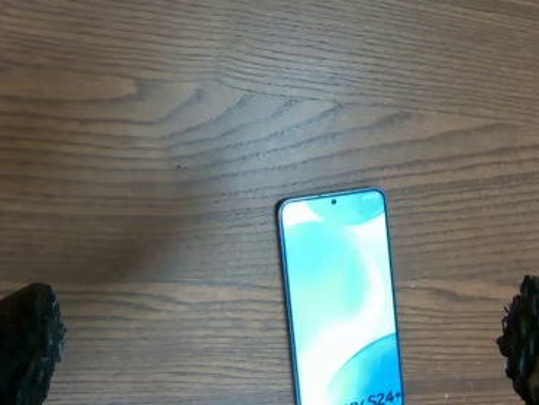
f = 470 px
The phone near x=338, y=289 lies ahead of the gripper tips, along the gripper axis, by 16.6cm.
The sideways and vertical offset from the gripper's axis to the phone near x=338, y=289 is 3.1cm right and 15.0cm down.
